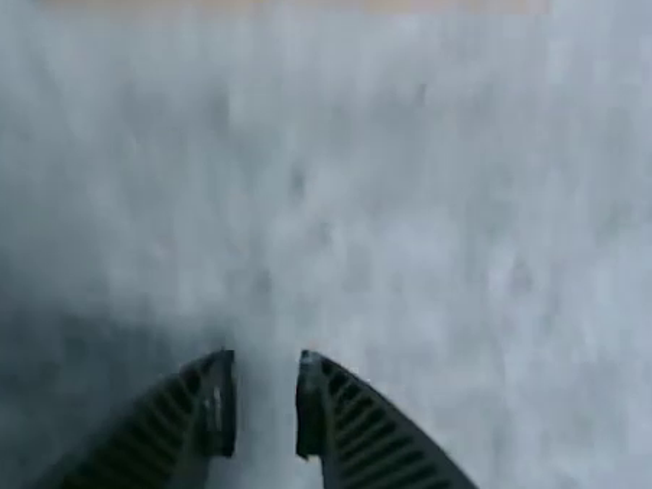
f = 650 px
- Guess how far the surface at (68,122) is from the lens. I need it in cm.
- 18.2 cm
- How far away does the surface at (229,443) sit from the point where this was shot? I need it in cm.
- 12.1 cm
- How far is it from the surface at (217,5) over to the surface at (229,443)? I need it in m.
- 0.137 m
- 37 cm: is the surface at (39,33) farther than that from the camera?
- No
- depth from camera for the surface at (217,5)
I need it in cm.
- 20.0 cm
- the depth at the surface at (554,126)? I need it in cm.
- 18.7 cm
